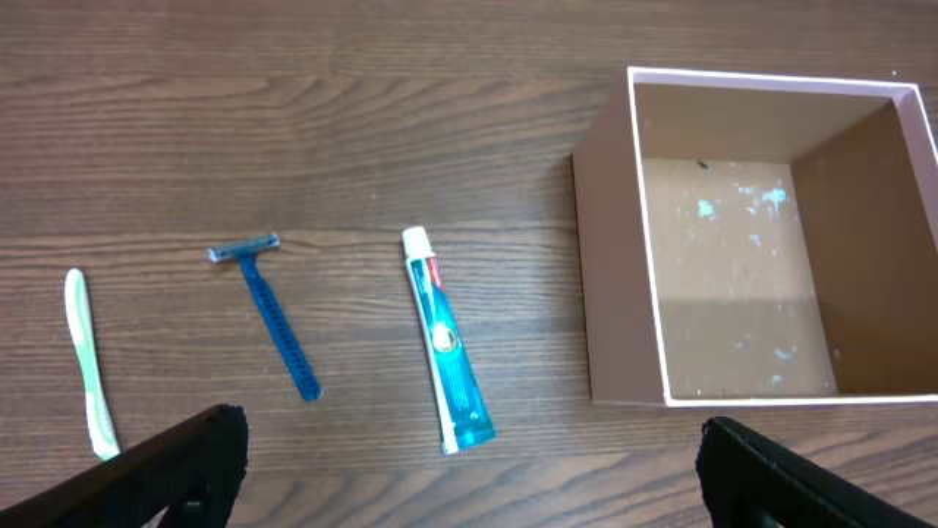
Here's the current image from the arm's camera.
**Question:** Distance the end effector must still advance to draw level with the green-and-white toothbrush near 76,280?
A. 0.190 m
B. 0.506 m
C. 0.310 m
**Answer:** A.

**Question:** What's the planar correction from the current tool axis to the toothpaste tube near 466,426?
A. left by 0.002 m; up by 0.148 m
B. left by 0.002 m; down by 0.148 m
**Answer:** B.

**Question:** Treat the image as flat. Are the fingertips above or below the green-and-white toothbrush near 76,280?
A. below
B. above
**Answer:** A.

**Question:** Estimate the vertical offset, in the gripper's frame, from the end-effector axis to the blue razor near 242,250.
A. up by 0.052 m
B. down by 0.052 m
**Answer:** B.

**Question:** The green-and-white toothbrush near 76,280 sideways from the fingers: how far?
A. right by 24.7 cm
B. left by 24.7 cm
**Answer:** B.

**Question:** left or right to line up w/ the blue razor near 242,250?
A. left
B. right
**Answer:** A.

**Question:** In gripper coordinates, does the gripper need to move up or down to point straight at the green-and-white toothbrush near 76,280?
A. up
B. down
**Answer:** B.

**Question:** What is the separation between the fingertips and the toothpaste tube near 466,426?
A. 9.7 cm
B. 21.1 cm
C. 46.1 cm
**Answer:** B.

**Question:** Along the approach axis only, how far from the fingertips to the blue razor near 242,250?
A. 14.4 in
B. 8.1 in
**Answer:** B.

